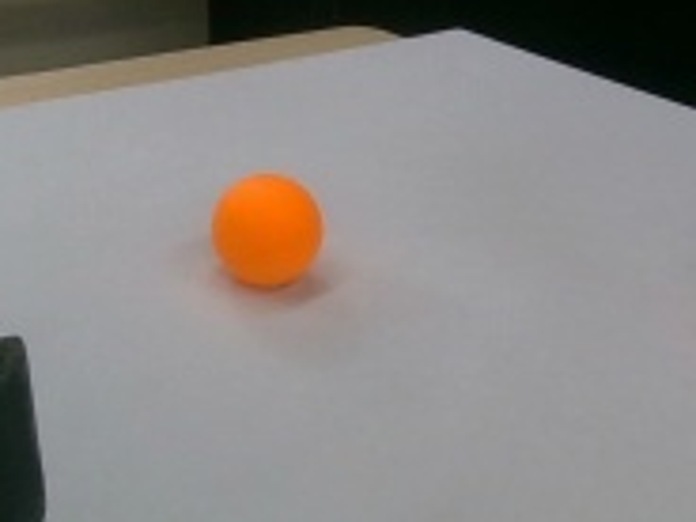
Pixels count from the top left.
What's the distance to pixel (694, 247) from the camera position? Round it. Tell me briefly.
Judging by eye, pixel (694, 247) is 37 centimetres from the camera.
distance camera pixel (198, 228)
Round it. Use a full sentence.
Seen from the camera, pixel (198, 228) lies at a depth of 33 centimetres.
From where this photo was taken, how far away is pixel (436, 13)? Round it. Use a full sentence.
Relative to the camera, pixel (436, 13) sits at a depth of 115 centimetres.
Answer this for the image: pixel (531, 13) closer to the camera than pixel (334, 410)? Return a boolean.
False
Am I right that pixel (281, 270) is closer to the camera than pixel (675, 141), or not? Return a boolean.
True
